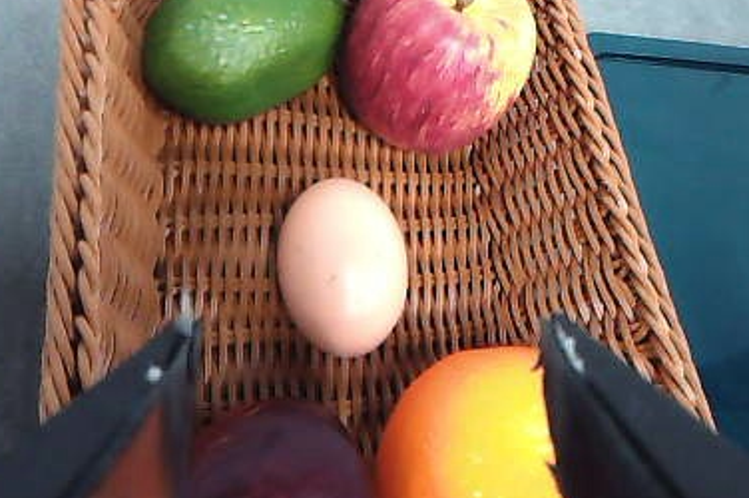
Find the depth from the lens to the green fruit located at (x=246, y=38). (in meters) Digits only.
0.308
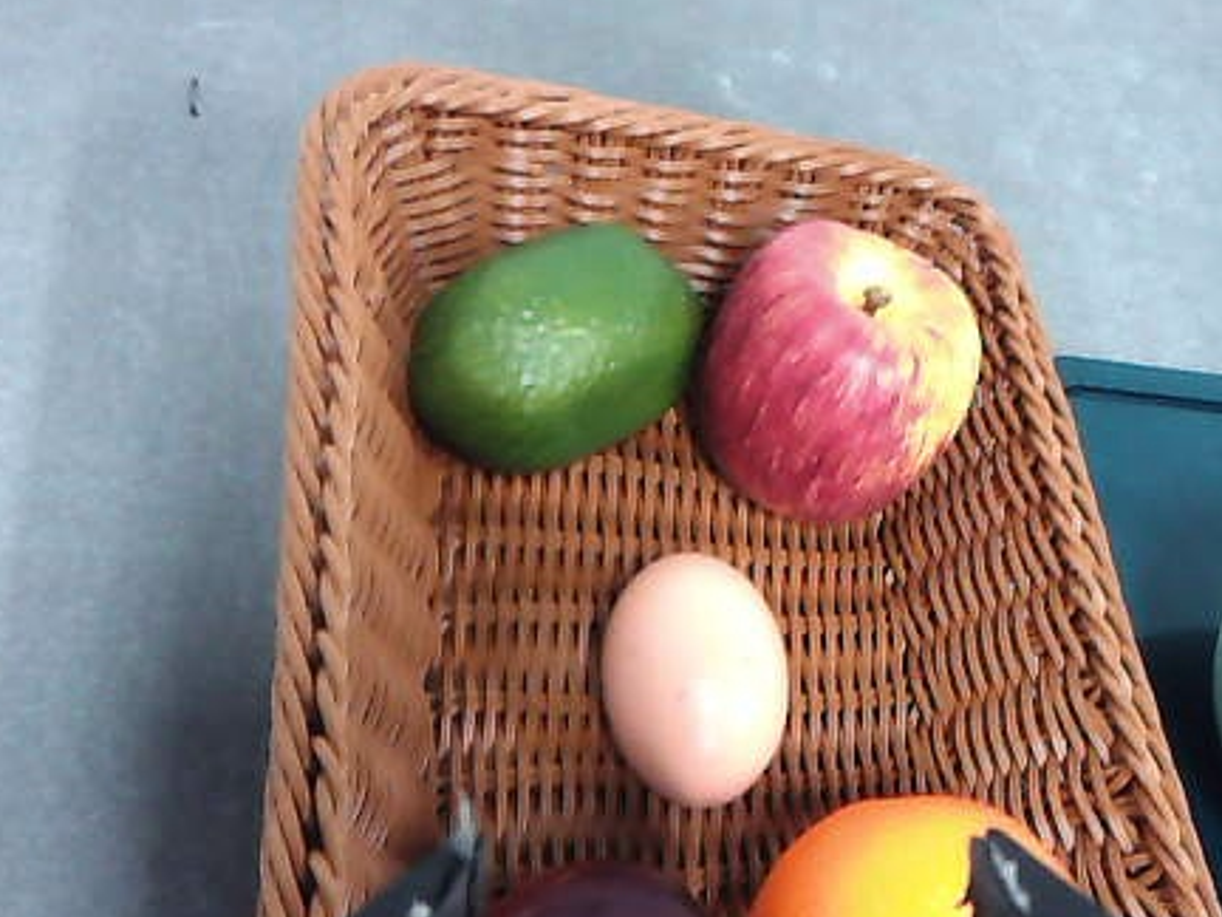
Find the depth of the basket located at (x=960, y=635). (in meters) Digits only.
0.345
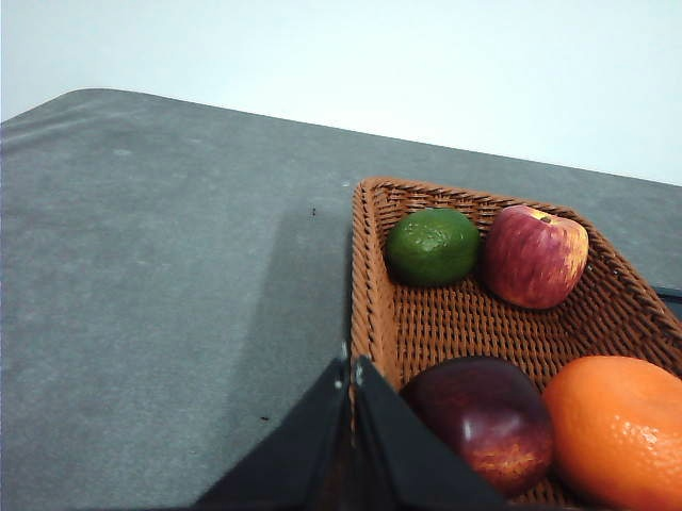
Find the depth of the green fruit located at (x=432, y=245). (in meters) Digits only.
0.337
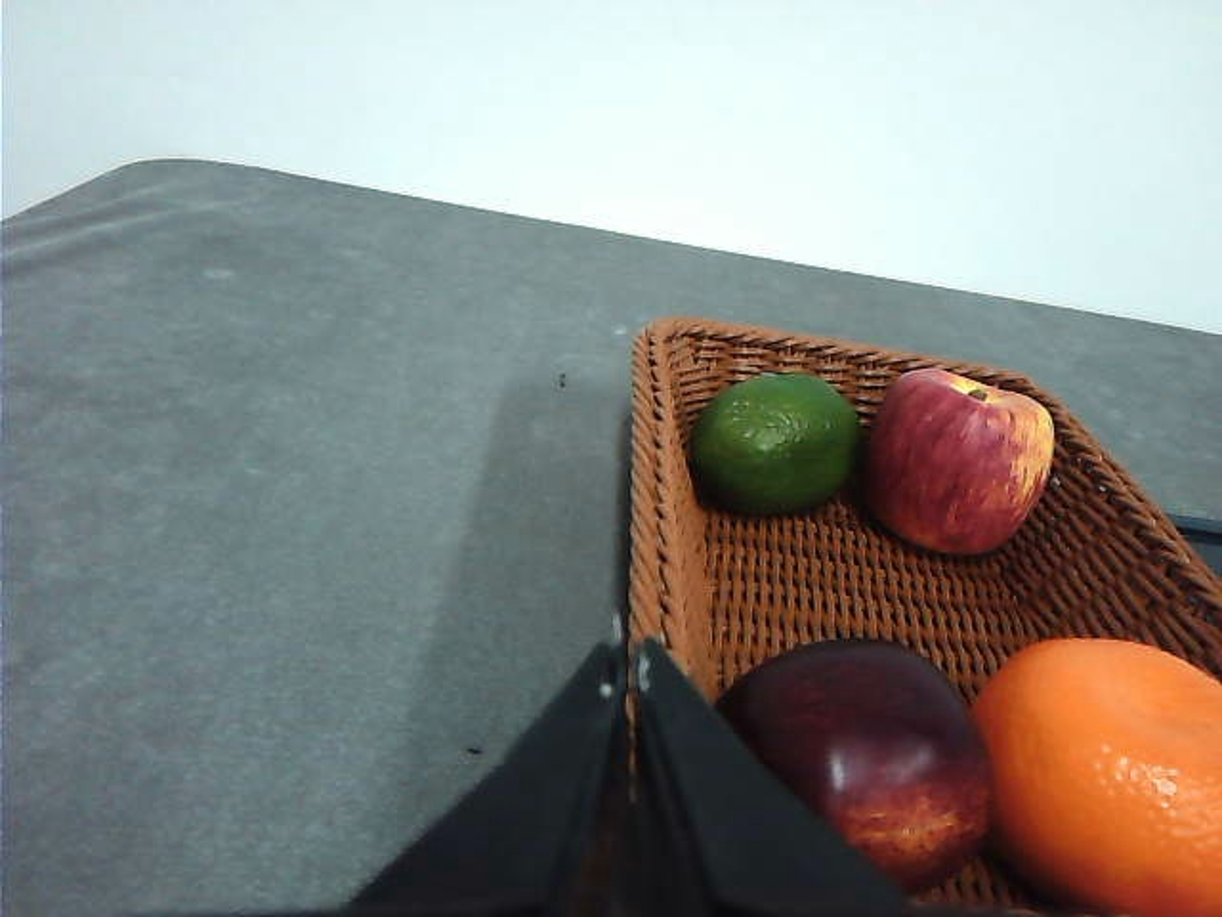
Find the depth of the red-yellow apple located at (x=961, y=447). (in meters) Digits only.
0.332
